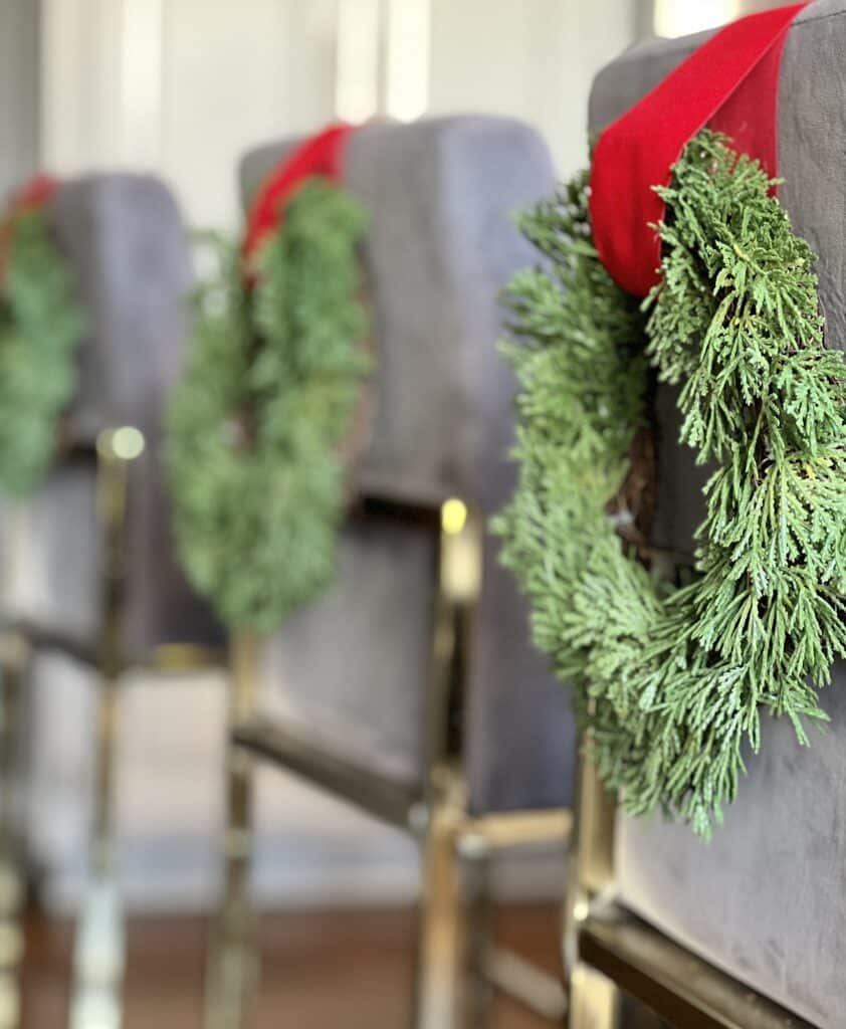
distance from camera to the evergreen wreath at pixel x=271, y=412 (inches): 71.6
